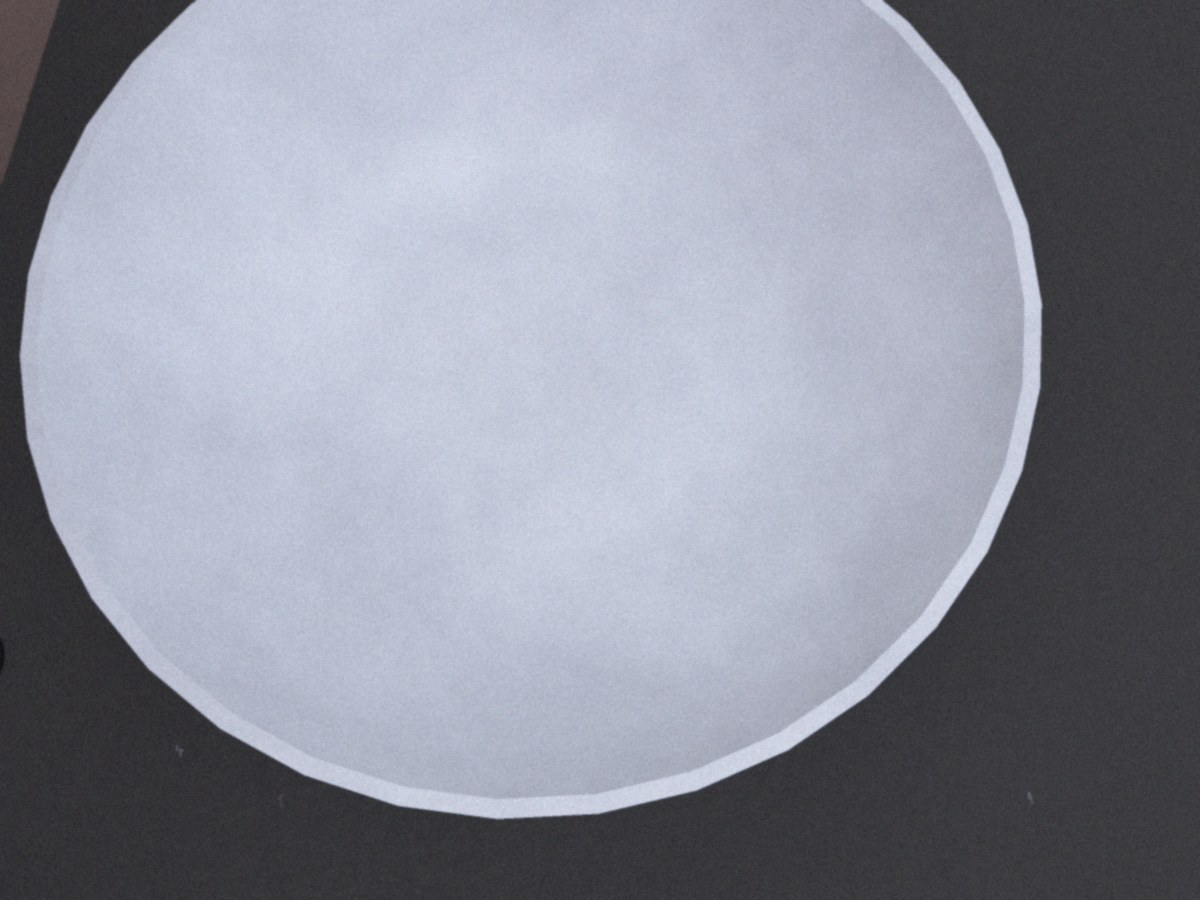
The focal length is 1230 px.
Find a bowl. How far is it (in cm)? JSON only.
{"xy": [530, 380], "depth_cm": 26.5}
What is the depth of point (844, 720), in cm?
24.6
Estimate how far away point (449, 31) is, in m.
0.27
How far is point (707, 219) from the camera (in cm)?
27.5
